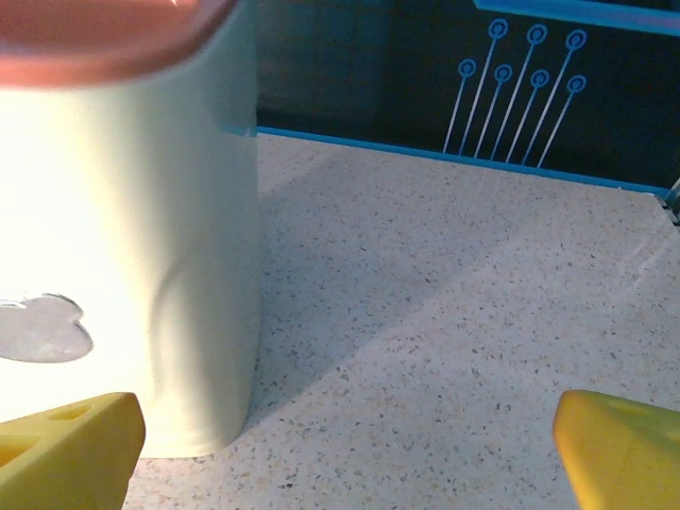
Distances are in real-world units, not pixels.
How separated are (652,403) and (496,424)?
0.357ft

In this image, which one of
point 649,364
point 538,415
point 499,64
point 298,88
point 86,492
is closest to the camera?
point 86,492

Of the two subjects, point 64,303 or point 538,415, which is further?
point 538,415

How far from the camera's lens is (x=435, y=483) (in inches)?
8.57

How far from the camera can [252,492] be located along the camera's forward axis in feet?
0.681

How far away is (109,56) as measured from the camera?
0.251ft

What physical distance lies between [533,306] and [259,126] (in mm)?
359

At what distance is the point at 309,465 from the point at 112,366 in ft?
0.398

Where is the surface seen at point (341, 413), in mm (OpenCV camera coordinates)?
(0, 90, 241)

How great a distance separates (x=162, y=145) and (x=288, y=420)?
0.185 meters

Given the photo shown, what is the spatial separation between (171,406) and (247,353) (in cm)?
5.3

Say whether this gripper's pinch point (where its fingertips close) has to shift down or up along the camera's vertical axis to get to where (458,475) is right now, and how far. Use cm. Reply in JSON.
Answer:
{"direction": "down", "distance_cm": 8.2}

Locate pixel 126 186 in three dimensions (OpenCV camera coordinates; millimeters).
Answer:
(-48, -16, 93)

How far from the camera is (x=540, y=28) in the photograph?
0.389 m

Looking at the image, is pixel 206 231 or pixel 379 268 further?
pixel 379 268

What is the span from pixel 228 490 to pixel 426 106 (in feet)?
1.331

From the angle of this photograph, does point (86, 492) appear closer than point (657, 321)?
Yes

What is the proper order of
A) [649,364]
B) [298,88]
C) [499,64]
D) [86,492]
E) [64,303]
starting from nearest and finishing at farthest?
[86,492], [64,303], [649,364], [499,64], [298,88]

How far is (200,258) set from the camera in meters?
0.126

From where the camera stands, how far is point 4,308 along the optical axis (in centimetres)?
11.9

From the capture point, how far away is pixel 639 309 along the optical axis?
1.052ft

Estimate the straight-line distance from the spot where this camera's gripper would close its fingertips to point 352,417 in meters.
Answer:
0.158

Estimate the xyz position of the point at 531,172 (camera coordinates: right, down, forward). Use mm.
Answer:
(219, -100, 476)

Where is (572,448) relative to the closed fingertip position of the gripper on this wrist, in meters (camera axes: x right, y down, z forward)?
(0.047, 0.005, -0.006)

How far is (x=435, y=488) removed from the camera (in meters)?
0.216

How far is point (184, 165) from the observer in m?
0.102

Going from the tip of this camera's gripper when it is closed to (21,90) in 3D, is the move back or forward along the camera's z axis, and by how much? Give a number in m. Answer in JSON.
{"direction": "back", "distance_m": 0.020}
